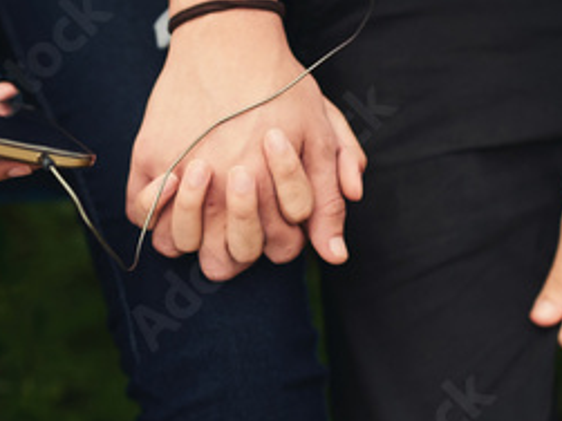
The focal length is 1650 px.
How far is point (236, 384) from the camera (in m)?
0.956
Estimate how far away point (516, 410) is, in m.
0.982
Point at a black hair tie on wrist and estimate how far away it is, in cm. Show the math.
Location: (225, 7)
Edges: (169, 21), (281, 3)
Span in the image = sqrt((281 - 169)^2 + (21 - 3)^2) = 113 px
True span ≈ 6.6 cm
Depth = focal length * true span / span in the image = 1650 * 6.6 / 113 = 96.4 cm
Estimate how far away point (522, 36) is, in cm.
101.2
